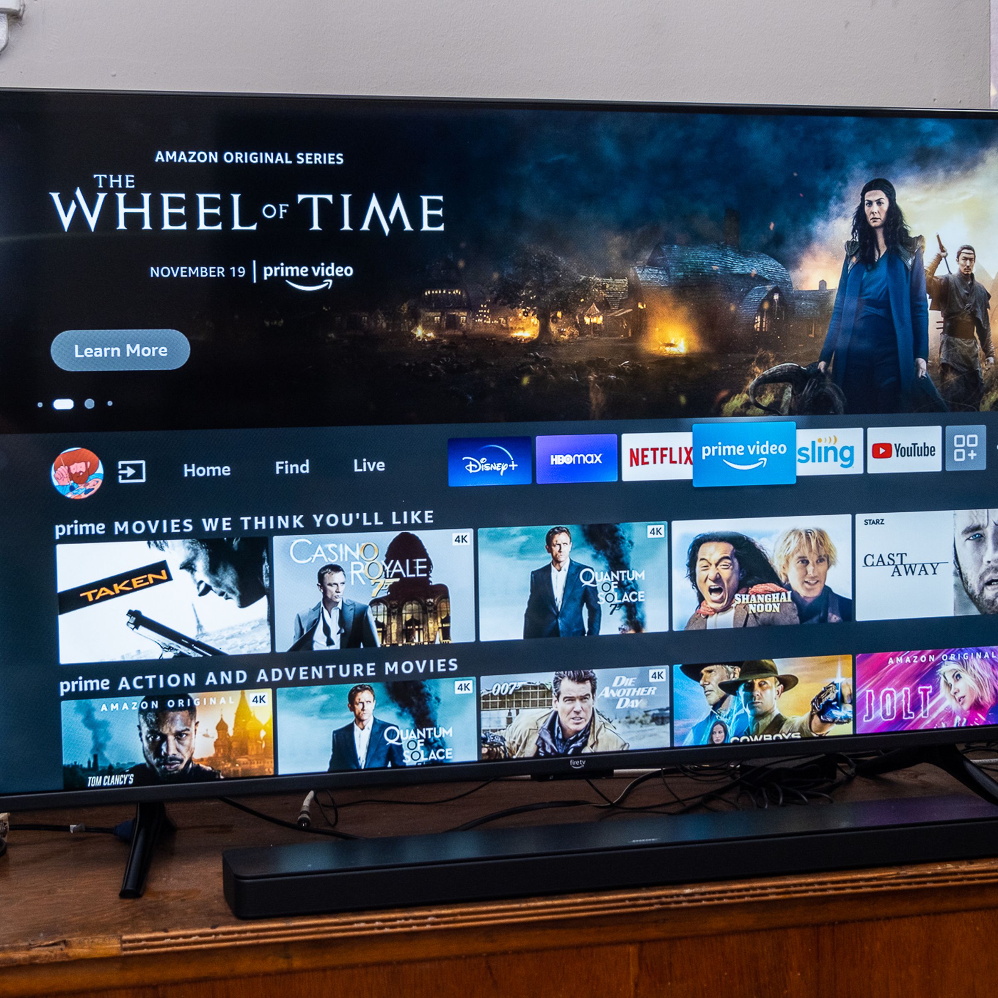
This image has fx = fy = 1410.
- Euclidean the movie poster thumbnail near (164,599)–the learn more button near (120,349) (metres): 0.24
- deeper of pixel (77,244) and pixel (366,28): pixel (366,28)
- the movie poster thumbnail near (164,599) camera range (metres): 1.33
